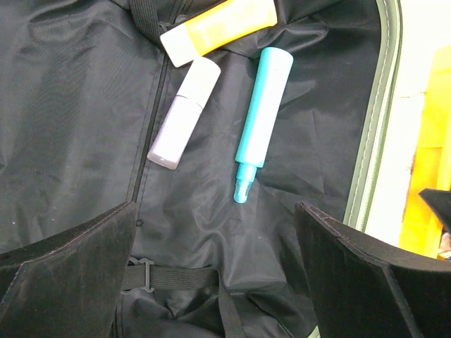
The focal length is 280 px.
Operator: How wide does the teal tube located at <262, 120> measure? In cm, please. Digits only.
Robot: 3.1
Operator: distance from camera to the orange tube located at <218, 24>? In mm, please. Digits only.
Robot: 269
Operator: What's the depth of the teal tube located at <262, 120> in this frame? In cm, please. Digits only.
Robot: 30.6
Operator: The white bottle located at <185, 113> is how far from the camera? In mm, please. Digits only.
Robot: 276
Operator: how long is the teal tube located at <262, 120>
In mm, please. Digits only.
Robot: 176
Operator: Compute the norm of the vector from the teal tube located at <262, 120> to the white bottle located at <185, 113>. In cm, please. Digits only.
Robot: 8.6
